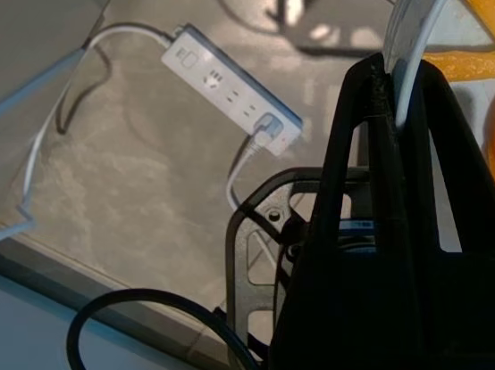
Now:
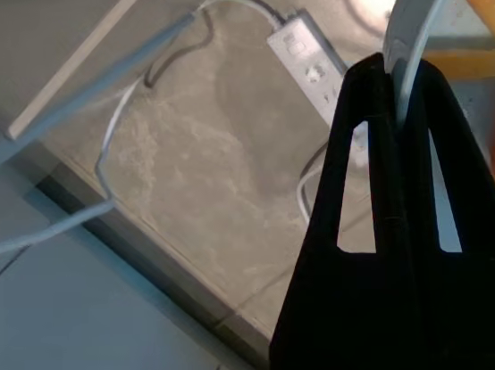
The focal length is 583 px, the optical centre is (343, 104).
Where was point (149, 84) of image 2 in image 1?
[62, 130]
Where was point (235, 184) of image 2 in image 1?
[168, 206]
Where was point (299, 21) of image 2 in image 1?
[187, 35]
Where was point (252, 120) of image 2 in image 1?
[168, 141]
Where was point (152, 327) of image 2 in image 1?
[119, 364]
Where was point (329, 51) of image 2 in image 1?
[221, 56]
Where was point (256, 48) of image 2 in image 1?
[154, 71]
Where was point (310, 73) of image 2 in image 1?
[208, 80]
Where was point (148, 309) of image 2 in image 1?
[112, 348]
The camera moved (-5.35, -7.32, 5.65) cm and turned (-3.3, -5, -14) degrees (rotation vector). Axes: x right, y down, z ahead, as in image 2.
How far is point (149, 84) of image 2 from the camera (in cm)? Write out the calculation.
Match in image 1: (62, 130)
Lens distortion: small
With the camera's turn undone = (62, 130) rotated by (3.3, 5, 14) degrees = (127, 36)
Shift in y = 36 − 84 = -48 px
Pixels from centre = 36 − 104 = -68 px
Depth = (focal length × move down − pixels from centre × move ahead) ÷ shift = (583 × (-7.32) − (-68) × 5.65) ÷ (-48) = (-4267.56 − (-384.2)) ÷ (-48) = -3883.36 ÷ (-48) = 80.9 cm
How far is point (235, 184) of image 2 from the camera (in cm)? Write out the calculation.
Match in image 1: (168, 206)
Lens distortion: small
With the camera's turn undone = (168, 206) rotated by (3.3, 5, 14) degrees = (208, 132)
Shift in y = 132 − 184 = -52 px
Pixels from centre = 132 − 104 = 28 px
Depth = (focal length × move down − pixels from centre × move ahead) ÷ shift = (583 × (-7.32) − 28 × 5.65) ÷ (-52) = (-4267.56 − 158.2) ÷ (-52) = -4425.76 ÷ (-52) = 85.1 cm
